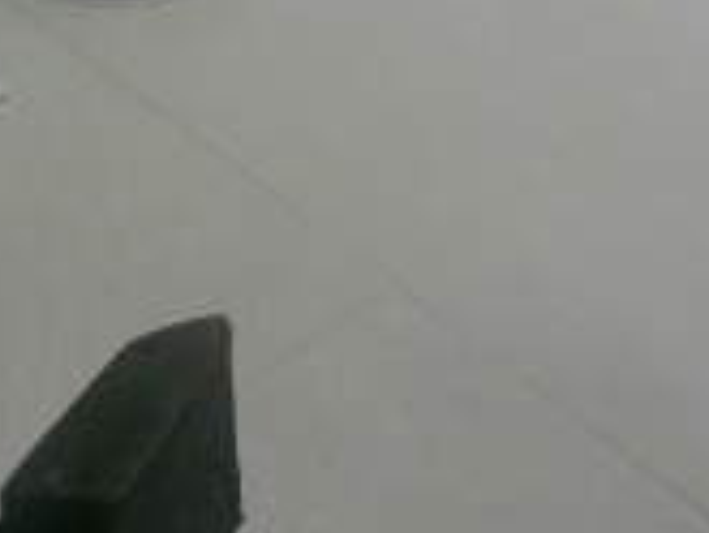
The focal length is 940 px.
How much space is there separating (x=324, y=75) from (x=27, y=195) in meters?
0.08

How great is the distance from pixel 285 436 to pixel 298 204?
0.06 metres

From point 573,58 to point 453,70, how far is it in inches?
1.37

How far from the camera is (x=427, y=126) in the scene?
23.1 centimetres

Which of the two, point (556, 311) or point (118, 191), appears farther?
point (118, 191)

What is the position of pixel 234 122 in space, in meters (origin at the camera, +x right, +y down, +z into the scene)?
(-0.028, -0.034, 0.230)

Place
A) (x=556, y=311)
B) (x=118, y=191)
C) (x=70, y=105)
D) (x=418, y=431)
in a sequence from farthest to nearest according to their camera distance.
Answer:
(x=70, y=105) > (x=118, y=191) > (x=556, y=311) > (x=418, y=431)

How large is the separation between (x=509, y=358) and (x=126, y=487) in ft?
0.39

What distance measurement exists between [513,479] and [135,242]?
0.305 ft

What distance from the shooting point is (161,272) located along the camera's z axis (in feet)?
0.63

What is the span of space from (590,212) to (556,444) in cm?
6.6

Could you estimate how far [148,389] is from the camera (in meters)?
0.08

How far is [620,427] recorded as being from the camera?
0.17 meters

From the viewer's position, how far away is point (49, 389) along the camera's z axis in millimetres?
171

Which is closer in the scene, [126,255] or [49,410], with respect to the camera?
[49,410]

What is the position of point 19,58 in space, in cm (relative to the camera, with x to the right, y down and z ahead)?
(-8.4, -5.2, 24.6)

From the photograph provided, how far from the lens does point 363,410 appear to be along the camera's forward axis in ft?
0.56

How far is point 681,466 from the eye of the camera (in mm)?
161

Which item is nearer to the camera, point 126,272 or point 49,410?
point 49,410

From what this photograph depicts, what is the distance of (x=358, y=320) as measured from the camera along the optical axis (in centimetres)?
18.5

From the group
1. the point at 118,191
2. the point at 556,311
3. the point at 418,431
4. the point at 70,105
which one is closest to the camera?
the point at 418,431

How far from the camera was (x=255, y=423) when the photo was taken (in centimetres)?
16.7

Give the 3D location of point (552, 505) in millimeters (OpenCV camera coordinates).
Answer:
(34, 41, 155)
